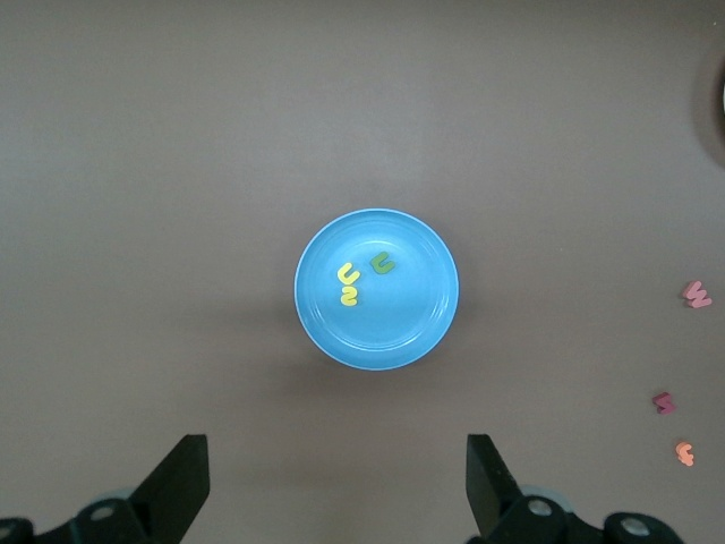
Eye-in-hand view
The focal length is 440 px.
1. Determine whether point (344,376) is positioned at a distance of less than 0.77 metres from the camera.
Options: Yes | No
Yes
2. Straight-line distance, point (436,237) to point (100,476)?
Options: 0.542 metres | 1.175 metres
0.542 metres
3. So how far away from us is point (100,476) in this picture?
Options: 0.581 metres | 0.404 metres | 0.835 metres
0.581 metres
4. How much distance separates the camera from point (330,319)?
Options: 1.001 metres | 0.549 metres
0.549 metres
